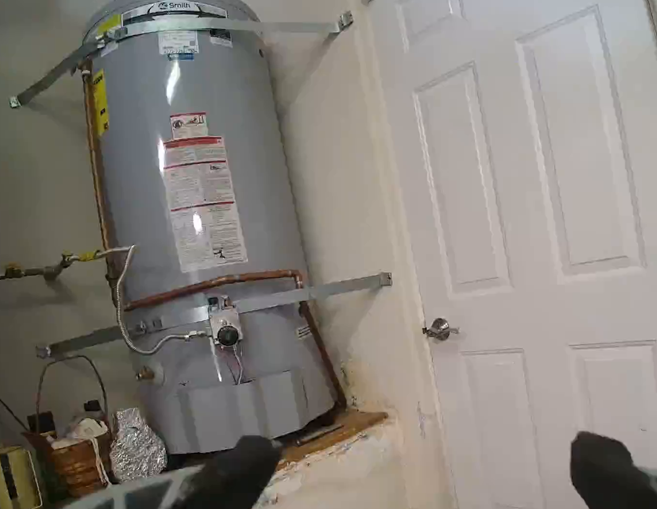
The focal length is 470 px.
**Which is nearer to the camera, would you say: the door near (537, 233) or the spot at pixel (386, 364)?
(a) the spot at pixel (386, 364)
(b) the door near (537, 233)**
(b)

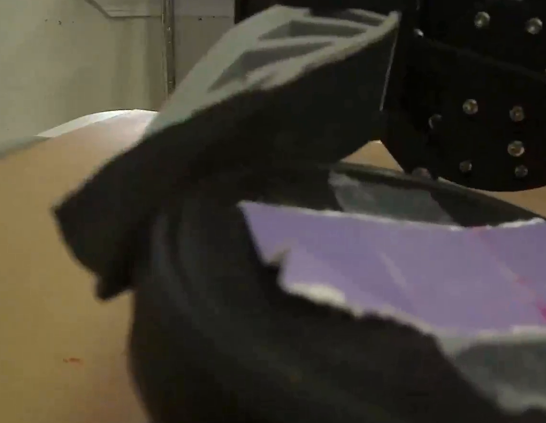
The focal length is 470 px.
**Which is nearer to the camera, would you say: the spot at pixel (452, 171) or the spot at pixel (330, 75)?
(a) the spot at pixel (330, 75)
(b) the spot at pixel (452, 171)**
(a)

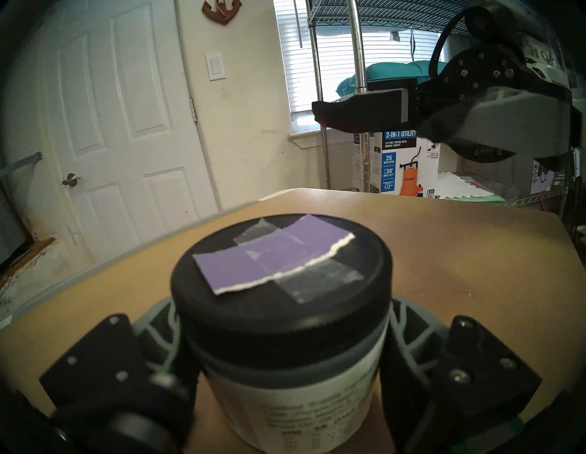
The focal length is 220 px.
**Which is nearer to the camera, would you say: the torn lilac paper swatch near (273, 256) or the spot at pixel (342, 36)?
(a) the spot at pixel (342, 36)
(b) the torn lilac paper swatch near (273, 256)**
(b)

